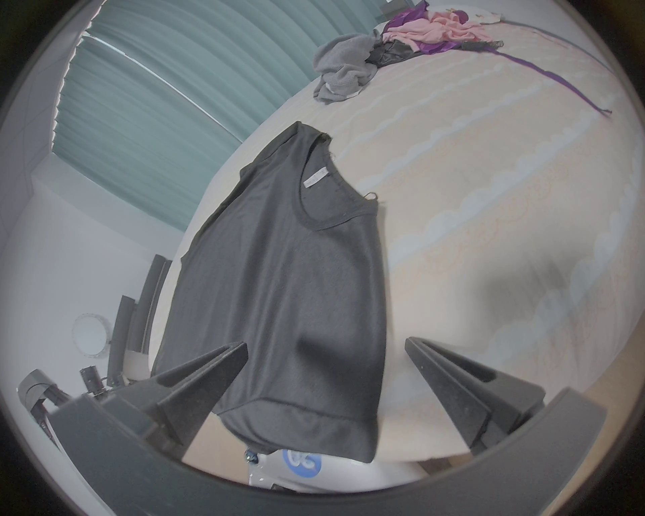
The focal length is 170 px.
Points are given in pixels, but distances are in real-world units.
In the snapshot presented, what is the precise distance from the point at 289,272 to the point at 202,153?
1.999 m

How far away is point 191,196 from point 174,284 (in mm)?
1857

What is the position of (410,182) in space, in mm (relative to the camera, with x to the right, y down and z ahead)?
(70, -60, 123)

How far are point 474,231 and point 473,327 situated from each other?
0.055m

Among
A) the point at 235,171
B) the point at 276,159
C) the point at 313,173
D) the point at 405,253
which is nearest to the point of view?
the point at 405,253

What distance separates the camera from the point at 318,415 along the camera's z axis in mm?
86

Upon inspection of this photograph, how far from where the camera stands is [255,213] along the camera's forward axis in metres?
0.256

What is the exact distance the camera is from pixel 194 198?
1.802m

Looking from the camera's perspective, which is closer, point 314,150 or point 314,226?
point 314,226

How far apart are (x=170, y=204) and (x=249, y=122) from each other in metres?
1.549

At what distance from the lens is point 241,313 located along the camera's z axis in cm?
16.7

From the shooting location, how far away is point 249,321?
6.14 inches

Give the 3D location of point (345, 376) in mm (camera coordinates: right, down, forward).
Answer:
(14, 69, 89)

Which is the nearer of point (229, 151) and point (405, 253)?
point (405, 253)

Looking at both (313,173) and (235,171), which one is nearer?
(313,173)

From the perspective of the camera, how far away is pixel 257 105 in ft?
3.631

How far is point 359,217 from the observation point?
13.4 cm

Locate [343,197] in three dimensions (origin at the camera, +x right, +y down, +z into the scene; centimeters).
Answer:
(2.0, -5.5, 15.4)

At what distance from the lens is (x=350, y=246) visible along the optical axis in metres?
0.127

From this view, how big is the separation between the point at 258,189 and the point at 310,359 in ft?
0.953

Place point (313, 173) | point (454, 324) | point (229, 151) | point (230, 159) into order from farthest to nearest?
point (229, 151), point (230, 159), point (313, 173), point (454, 324)

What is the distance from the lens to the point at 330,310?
0.114m

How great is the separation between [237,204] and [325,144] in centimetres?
22.3
